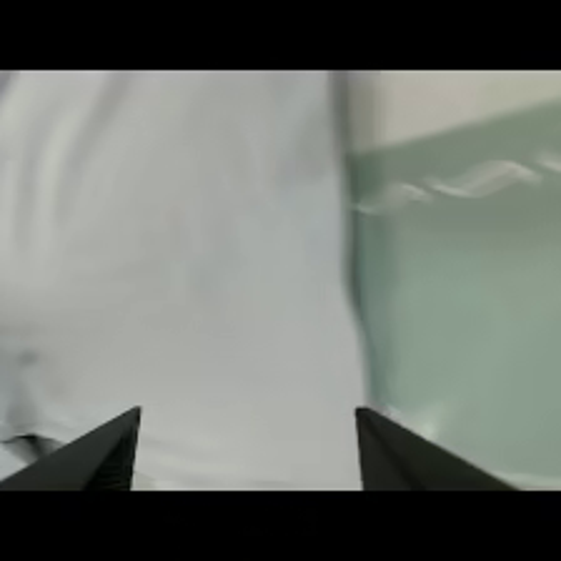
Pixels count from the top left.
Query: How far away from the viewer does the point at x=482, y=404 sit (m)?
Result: 0.223 m
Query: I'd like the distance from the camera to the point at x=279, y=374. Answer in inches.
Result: 11.7 in
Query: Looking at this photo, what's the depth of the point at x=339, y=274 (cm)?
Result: 24.7 cm
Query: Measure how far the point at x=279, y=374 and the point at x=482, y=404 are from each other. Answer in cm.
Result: 10.5 cm
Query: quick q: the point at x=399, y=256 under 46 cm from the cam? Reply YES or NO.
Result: YES
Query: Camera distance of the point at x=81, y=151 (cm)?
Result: 34.9 cm
